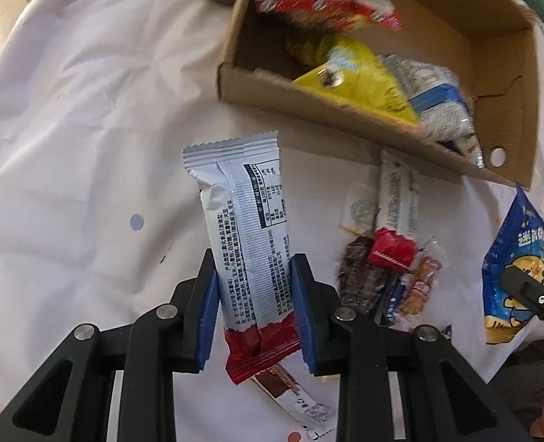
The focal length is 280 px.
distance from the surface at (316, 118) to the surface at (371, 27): 127 mm
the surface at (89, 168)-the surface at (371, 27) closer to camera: the surface at (89, 168)
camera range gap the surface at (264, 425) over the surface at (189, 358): 86 mm
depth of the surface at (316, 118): 178 mm
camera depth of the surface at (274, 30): 190 mm
